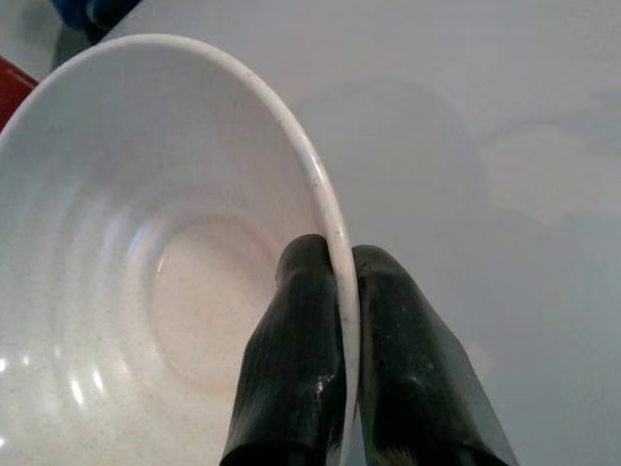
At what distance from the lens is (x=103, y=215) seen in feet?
0.522

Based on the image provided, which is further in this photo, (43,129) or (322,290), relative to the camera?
(43,129)

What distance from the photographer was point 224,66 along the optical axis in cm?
9.4

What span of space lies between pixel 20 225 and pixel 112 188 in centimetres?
3.7

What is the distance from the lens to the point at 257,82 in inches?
3.47

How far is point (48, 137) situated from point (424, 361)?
148mm

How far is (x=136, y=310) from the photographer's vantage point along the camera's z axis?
160mm

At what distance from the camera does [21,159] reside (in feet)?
0.469

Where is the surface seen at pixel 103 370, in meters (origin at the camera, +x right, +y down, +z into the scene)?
(-0.082, 0.057, 0.156)

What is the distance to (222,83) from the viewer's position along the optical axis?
101 mm

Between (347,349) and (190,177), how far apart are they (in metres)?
0.100

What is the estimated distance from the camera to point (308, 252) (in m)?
0.079

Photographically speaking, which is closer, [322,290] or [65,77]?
[322,290]

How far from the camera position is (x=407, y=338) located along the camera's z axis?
0.062 meters

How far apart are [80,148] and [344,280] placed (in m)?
0.124

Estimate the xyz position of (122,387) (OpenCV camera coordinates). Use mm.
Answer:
(-73, 63, 153)

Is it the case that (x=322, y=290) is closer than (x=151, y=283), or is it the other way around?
(x=322, y=290)

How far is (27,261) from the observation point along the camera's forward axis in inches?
6.17

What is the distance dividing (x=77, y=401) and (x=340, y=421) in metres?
0.136

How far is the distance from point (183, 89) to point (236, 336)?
8.3cm

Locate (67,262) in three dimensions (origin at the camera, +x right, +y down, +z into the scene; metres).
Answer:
(-0.099, 0.015, 0.160)
